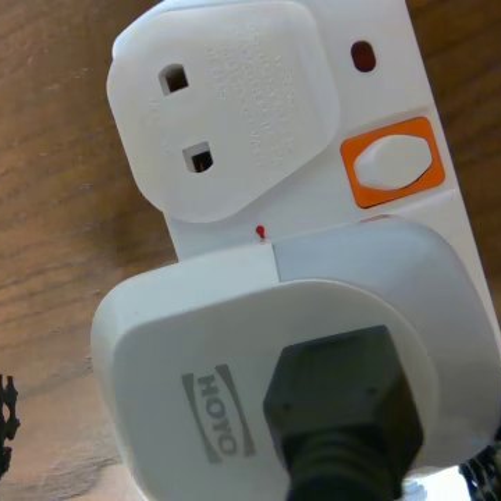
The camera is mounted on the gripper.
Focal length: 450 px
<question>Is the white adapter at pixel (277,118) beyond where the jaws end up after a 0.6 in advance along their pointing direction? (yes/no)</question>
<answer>Yes</answer>
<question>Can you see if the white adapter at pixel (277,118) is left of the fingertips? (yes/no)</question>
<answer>No</answer>
